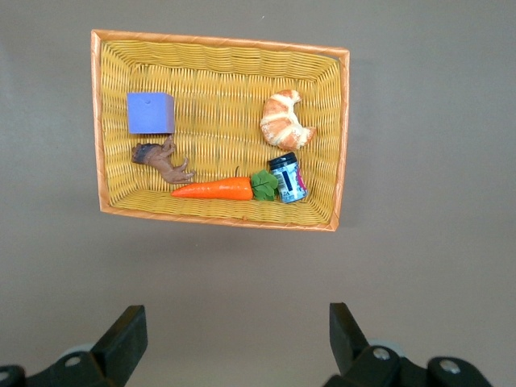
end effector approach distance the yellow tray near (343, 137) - 33.8 centimeters
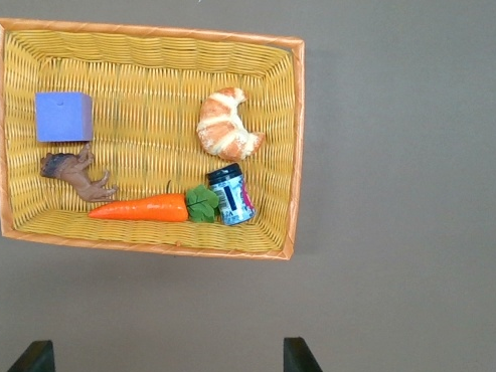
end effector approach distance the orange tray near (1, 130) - 35.3 centimeters
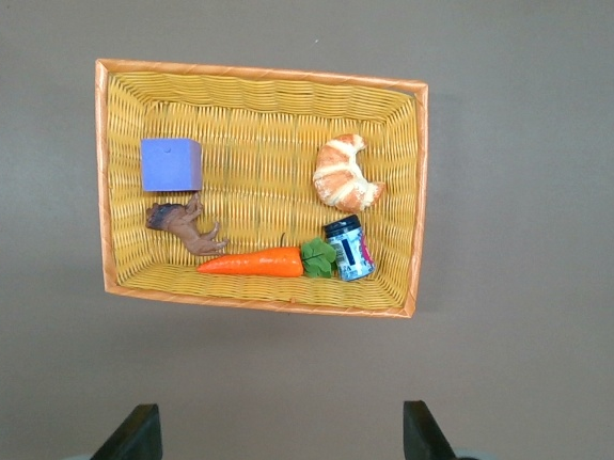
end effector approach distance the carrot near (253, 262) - 39.0 centimeters
